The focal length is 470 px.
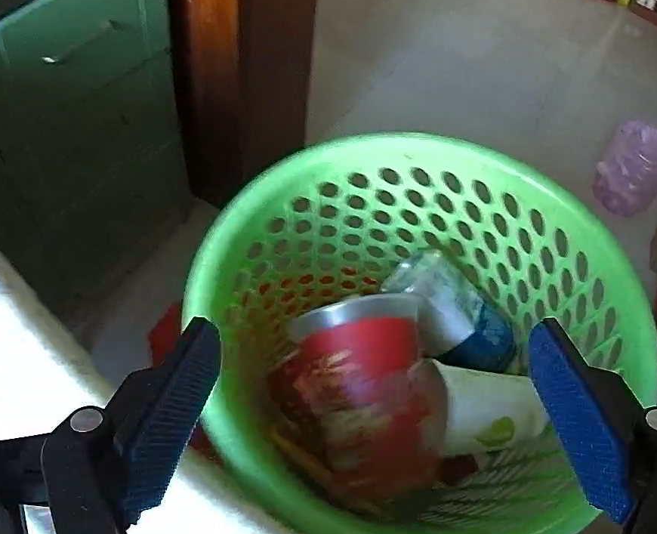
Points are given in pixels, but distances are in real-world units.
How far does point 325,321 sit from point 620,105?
6.914ft

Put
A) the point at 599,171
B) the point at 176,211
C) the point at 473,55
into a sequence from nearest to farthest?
the point at 176,211
the point at 599,171
the point at 473,55

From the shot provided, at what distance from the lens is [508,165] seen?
0.299m

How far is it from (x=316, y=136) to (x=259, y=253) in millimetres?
1200

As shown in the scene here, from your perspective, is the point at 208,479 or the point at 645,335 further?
the point at 645,335

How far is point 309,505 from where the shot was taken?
6.94 inches

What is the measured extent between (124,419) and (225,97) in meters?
0.885

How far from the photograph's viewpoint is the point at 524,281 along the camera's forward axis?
0.337 metres

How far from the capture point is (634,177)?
120.7cm

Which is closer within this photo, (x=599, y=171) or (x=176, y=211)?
(x=176, y=211)

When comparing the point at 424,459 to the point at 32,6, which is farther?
the point at 32,6

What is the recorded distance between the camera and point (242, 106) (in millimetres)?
884

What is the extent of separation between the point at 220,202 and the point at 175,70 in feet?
1.219

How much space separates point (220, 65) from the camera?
809mm

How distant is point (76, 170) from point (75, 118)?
0.101 meters

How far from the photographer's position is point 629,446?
0.217 feet

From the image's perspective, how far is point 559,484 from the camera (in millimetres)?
212

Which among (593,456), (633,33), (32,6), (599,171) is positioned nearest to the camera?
(593,456)

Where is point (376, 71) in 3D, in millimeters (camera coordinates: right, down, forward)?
(175, -737, 1650)

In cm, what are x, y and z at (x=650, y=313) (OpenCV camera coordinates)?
(19.4, 3.6, 23.6)

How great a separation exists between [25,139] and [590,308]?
756 millimetres

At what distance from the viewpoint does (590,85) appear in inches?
70.58

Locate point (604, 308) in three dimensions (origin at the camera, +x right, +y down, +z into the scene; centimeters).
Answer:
(17.9, 3.3, 26.8)
